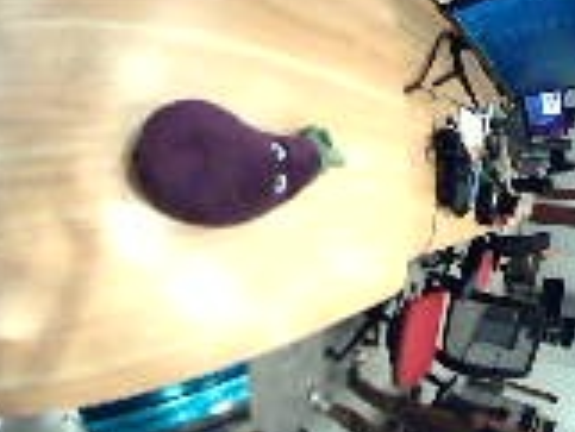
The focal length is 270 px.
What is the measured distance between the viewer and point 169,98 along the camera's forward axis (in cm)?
20.6

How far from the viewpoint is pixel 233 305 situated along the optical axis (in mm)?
256

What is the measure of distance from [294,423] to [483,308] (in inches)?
135.35

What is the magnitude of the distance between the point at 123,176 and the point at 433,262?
2244 mm

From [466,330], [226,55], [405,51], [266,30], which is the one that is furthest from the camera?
[466,330]

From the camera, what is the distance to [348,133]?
337 millimetres

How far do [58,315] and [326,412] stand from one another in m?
1.621

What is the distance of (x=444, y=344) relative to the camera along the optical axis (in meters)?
1.280

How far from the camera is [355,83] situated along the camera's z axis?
0.342m

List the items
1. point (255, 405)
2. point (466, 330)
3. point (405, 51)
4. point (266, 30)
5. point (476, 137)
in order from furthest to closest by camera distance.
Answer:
point (466, 330), point (255, 405), point (476, 137), point (405, 51), point (266, 30)

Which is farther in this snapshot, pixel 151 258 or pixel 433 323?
pixel 433 323

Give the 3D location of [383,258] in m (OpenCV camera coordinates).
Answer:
(0.151, 0.067, 0.403)

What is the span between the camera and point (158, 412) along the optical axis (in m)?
0.264

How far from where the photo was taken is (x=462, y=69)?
2.314 feet

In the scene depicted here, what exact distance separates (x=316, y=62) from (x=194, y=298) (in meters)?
0.295

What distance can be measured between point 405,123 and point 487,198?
61.8cm

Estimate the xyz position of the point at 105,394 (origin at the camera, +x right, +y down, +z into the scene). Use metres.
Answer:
(-0.164, 0.159, 0.180)

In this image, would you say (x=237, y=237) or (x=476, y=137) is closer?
(x=237, y=237)

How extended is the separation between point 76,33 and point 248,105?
16.9cm

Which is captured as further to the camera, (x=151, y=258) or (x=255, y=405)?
(x=255, y=405)

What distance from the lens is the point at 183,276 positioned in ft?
0.737

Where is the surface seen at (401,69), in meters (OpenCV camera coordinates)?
(0.201, -0.259, 0.415)

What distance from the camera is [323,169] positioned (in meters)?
0.264
